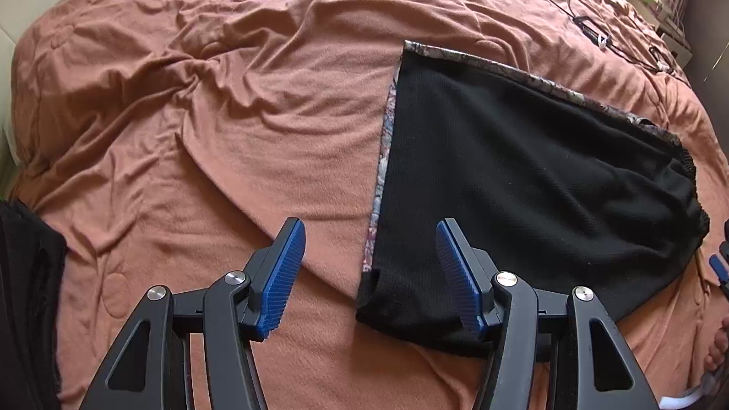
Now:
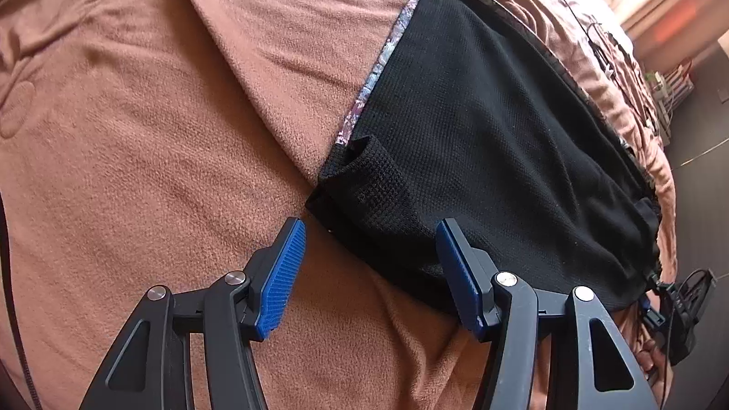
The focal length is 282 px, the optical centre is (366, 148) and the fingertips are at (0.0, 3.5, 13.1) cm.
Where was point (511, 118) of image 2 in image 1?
[507, 178]
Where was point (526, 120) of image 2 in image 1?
[523, 170]
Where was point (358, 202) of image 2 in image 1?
[383, 316]
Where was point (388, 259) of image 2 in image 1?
[420, 336]
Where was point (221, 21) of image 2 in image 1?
[248, 197]
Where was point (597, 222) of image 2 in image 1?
[619, 222]
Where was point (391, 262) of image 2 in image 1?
[422, 337]
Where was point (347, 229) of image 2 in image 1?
[385, 328]
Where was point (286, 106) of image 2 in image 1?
[321, 253]
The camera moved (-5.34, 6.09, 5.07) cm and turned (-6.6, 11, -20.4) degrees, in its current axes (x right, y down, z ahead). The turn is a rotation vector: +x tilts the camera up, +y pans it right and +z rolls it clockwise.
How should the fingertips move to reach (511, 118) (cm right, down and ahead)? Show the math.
Same point in image 1: (507, 178)
Lens distortion: significant, but it mostly cancels in the depth
Without the rotation = (507, 178) rotated by (6.6, -11, 20.4) degrees = (432, 179)
Disparity in x = 432 − 511 = -79 px
Pixels from centre = 432 − 366 = 66 px
Depth = (focal length × move right − pixels from centre × move ahead) ÷ disparity = (282 × (-5.34) − 66 × 5.07) ÷ (-79) = (-1505.88 − 334.62) ÷ (-79) = -1840.5 ÷ (-79) = 23.3 cm
Right of the camera ≈ 13.2 cm
Down from the camera ≈ -2.7 cm
Offset = (right, down, depth) − fingertips = (13.2, -2.7, 23.3) − (0.0, 3.5, 13.1) = (13.2, -6.2, 10.2) cm
Is that point where the fingertips would close? no
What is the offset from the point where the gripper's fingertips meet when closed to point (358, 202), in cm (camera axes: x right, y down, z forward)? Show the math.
Same point in image 1: (383, 316)
Lens distortion: too large to triangulate
Depth ≈ 12.8 cm
Right of the camera = (x − centre x) × depth ÷ focal length = (358 − 366) × 12.8 ÷ 282 = -0.4 cm
Down from the camera = (y − centre y) × depth ÷ focal length = (202 − 148) × 12.8 ÷ 282 = 2.5 cm
Offset = (right, down, depth) − fingertips = (-0.4, 2.5, 12.8) − (0.0, 3.5, 13.1) = (-0.4, -1.0, -0.3) cm
Is that point where the fingertips would close? maybe
